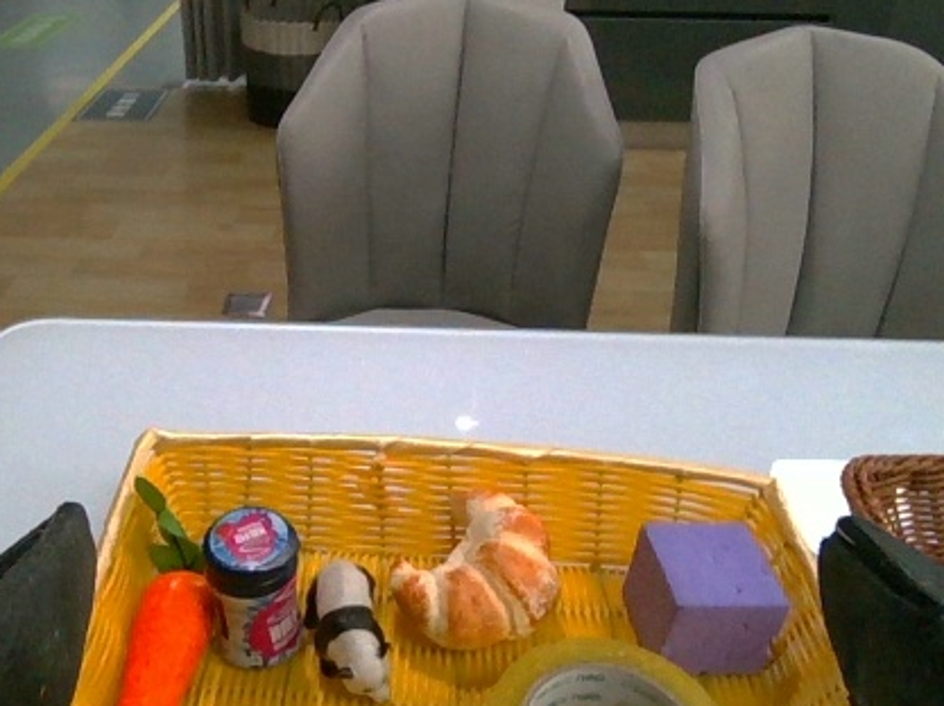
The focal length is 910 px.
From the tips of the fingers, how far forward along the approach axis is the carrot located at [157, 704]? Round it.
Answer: 21 cm.
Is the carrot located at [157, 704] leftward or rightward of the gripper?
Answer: Left.
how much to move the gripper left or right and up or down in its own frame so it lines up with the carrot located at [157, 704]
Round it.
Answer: 11 cm to the left / 29 cm down.
